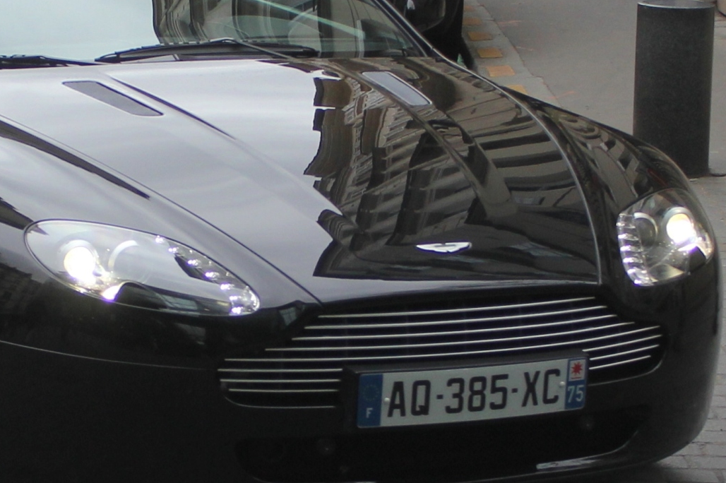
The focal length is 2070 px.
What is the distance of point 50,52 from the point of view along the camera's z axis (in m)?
5.41

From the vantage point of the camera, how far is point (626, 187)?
16.1 feet

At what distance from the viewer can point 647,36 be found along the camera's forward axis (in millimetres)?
9321

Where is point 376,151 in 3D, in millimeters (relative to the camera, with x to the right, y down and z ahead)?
(32, -210, 4844)

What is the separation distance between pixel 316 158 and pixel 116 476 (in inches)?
36.1

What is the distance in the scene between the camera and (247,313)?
418 centimetres

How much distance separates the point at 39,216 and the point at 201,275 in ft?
1.34

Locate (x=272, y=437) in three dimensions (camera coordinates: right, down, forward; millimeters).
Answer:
(-184, 401, 4238)

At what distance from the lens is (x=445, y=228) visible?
4475 millimetres

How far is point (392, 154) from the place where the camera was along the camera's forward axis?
484 cm

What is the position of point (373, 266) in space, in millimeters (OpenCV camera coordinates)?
(22, 52, 4301)

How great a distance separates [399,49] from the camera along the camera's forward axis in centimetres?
594

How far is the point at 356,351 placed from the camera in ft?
13.9

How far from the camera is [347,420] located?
4232 millimetres

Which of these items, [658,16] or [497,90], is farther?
[658,16]

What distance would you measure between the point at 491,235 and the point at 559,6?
37.1ft

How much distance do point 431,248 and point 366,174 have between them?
372mm

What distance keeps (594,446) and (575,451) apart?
54 millimetres

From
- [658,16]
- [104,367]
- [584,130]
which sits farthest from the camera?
[658,16]

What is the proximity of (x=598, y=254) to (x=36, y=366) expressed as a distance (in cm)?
125

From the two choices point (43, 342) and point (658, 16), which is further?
point (658, 16)

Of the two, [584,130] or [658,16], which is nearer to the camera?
[584,130]

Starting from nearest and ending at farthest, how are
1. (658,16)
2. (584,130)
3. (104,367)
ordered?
(104,367)
(584,130)
(658,16)
